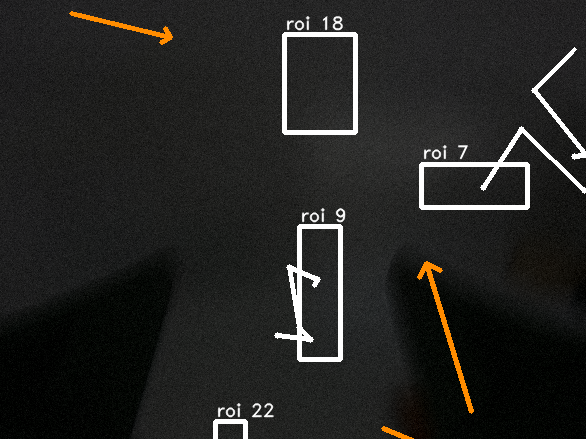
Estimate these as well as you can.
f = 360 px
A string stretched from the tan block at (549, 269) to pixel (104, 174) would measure 29.3 cm.
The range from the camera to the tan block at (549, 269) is 23.7 cm.
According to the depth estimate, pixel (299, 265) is 24.9 cm from the camera.
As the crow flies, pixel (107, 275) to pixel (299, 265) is 12.7 cm.
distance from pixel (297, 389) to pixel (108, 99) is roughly 23.6 cm
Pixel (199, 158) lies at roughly 22.6 cm from the camera.
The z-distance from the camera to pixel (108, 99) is 21.3 cm.
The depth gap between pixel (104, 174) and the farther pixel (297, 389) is 5.0 cm.
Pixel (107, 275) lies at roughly 23.7 cm from the camera.
